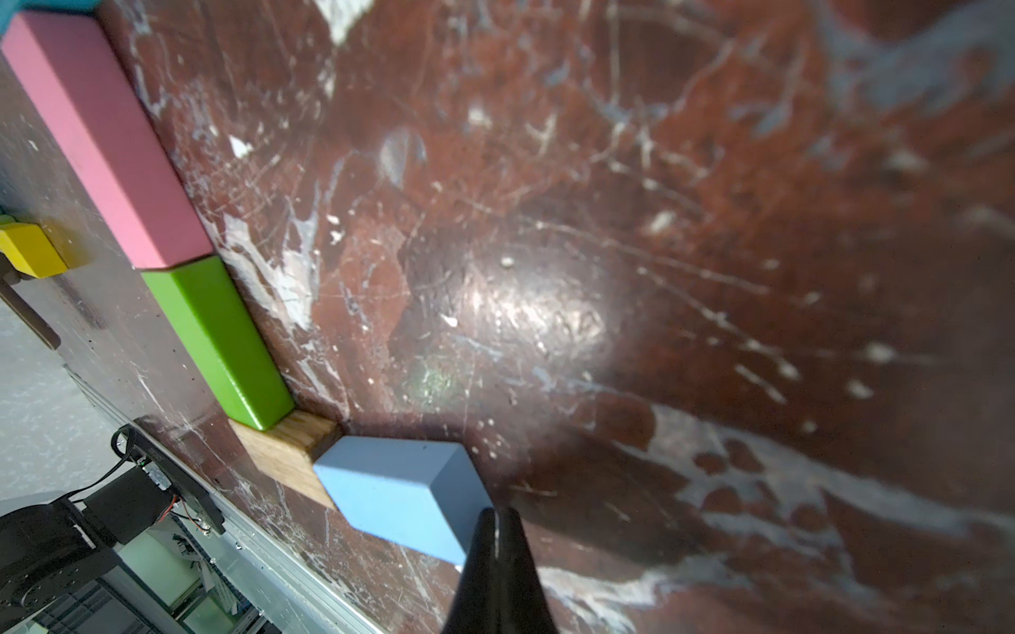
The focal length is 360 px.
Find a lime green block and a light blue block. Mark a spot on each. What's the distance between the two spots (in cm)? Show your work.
Lime green block: at (195, 294), depth ≈ 11.4 cm
Light blue block: at (407, 492), depth ≈ 9.4 cm
Gap in the image plane ≈ 8.8 cm
Depth gap = 11.4 - 9.4 = 2.0 cm
Straight-line distance = sqrt(gap in the image plane^2 + depth gap^2) = sqrt(8.8^2 + 2.0^2) = 9.0 cm
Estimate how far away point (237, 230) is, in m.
0.11
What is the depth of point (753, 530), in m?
0.06
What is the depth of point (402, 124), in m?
0.06
